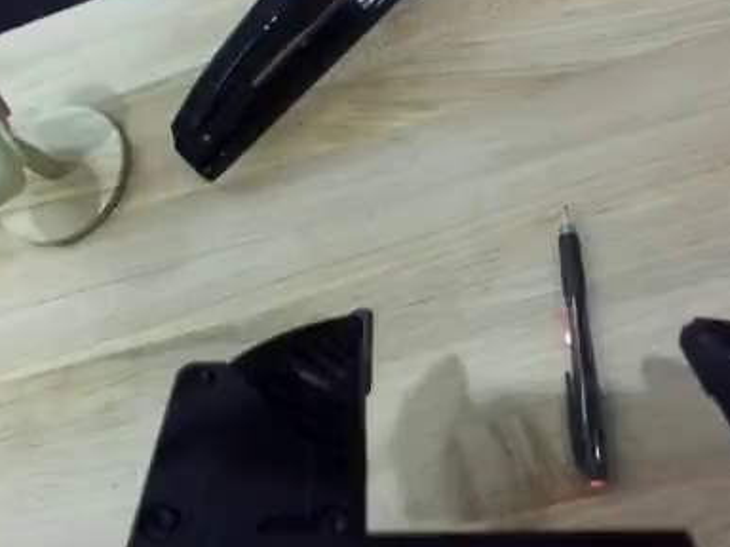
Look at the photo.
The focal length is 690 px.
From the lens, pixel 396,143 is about 0.434 m away.
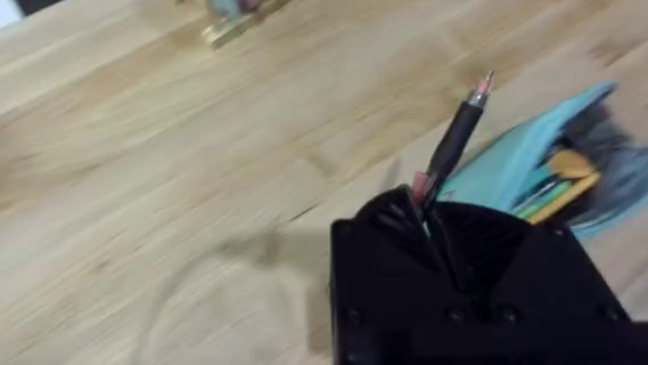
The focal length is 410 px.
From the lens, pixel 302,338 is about 0.349 m away.
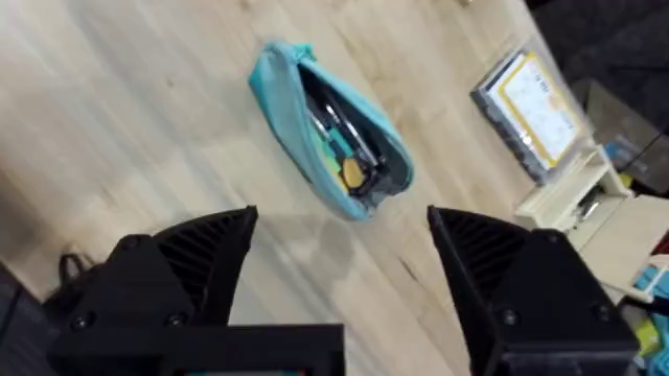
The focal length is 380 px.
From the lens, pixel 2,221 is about 0.381 m away.
